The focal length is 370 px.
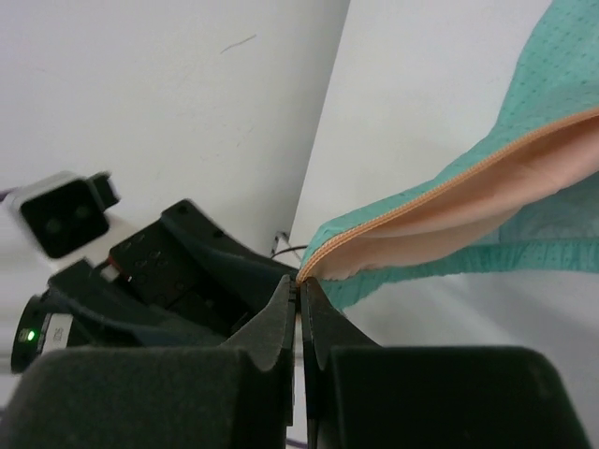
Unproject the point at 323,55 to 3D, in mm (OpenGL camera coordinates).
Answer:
(46, 341, -696)

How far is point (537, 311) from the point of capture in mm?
255

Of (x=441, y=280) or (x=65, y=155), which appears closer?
(x=441, y=280)

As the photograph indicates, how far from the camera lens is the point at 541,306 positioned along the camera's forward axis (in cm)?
25.2

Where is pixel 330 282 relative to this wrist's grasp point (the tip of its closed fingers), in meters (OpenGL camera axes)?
(0.016, 0.002, -0.014)

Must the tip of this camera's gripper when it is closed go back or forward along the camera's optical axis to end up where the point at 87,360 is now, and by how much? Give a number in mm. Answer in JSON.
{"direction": "back", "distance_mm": 115}

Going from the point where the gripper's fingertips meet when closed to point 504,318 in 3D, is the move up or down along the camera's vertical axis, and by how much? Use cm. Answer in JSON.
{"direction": "down", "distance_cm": 4.1}

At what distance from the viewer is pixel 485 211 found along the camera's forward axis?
0.525ft

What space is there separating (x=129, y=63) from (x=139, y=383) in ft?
2.266

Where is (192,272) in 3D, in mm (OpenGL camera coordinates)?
(-67, -24, -230)

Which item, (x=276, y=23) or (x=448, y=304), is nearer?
(x=448, y=304)

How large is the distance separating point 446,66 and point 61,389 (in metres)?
0.431

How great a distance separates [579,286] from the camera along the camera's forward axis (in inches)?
9.13

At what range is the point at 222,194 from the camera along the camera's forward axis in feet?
2.397

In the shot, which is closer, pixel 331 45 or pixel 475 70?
pixel 475 70

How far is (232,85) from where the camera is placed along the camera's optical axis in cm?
66.5

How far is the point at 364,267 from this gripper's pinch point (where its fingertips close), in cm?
4.0

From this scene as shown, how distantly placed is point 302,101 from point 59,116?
41.9cm

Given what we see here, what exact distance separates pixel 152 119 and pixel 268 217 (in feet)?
0.952

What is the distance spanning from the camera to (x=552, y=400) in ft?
0.102

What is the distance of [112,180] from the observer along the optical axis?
2.130ft

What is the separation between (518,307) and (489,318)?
1.06 inches

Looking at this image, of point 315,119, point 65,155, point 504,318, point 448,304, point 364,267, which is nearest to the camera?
point 364,267

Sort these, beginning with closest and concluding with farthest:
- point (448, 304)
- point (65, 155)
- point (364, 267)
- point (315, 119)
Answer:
point (364, 267)
point (448, 304)
point (65, 155)
point (315, 119)

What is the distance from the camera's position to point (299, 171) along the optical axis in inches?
30.12

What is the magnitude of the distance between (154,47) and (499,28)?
0.523 meters

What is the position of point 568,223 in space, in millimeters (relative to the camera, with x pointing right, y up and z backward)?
(177, 7, -237)
